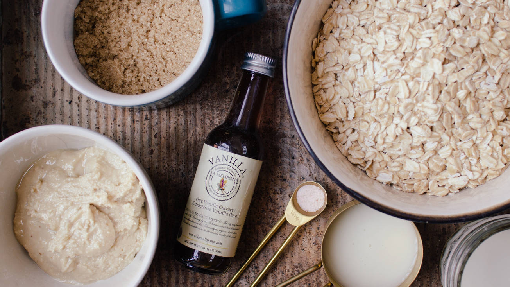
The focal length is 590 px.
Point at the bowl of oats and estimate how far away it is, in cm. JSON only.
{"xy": [442, 63], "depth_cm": 29.0}
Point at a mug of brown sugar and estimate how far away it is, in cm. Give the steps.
Location: (137, 20)
Opposite edges: (43, 25), (263, 14)
Span in pixels = sqrt((263 - 43)^2 + (25 - 14)^2) = 220 px
True span: about 11.9 cm
Depth = focal length * true span / span in pixels = 590 * 11.9 / 220 = 31.9 cm
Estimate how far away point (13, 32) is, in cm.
34.5
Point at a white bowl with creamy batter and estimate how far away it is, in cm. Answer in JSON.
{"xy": [16, 262], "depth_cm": 31.4}
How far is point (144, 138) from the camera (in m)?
0.345
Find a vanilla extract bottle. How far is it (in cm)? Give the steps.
Location: (225, 177)
Opposite edges: (198, 271), (261, 55)
Span in pixels = sqrt((261 - 198)^2 + (271 - 55)^2) = 225 px
True span: about 12.3 cm
Depth = focal length * true span / span in pixels = 590 * 12.3 / 225 = 32.3 cm
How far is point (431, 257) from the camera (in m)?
0.346
